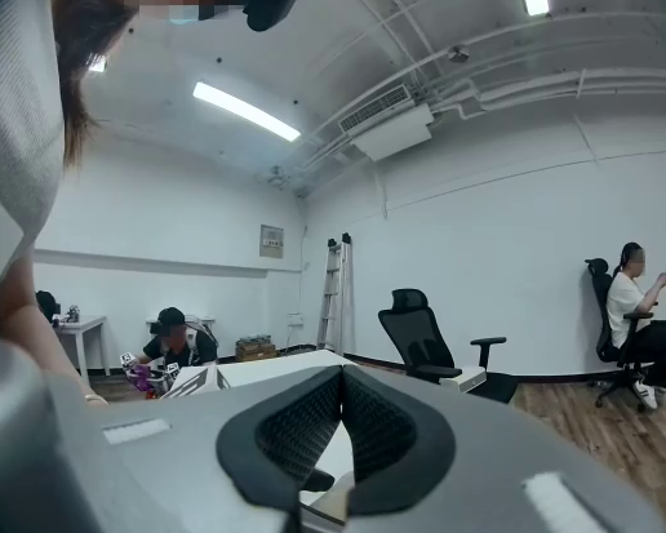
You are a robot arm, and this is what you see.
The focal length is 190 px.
Operator: Kindly provide the distance between the spot at (319, 140) and the spot at (402, 173). Give it in cm.
Robot: 118
Operator: How far away does the spot at (262, 189) sit from the point where this was shot (cm)?
Robot: 308
Operator: Could you work out the distance between the spot at (394, 156) and the spot at (262, 189) (cm)?
Robot: 213
Operator: Work out how far the spot at (260, 343) is from the camera's viewpoint. Give it in cm.
Robot: 257
Operator: distance camera the spot at (402, 173)
Give it in cm.
Robot: 229
